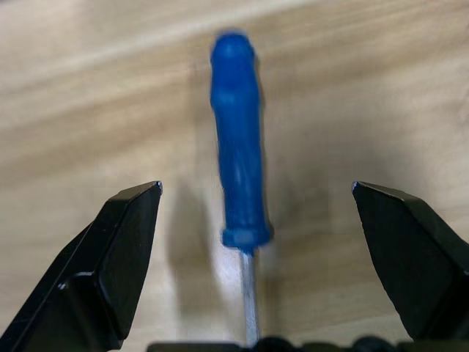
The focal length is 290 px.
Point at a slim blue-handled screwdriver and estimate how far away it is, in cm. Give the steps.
Pixel: (235, 99)
Endpoints: (223, 190), (262, 187)
Size in the image = sqrt((262 - 223)**2 + (190 - 187)**2) = 39 px
Physical size ~ 1.6 cm
Distance from the camera = focal length * physical size / size in the image = 290 * 1.6 / 39 = 11.9 cm
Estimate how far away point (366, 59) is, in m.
0.13
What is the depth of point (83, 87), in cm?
14.1
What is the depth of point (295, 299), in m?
0.11
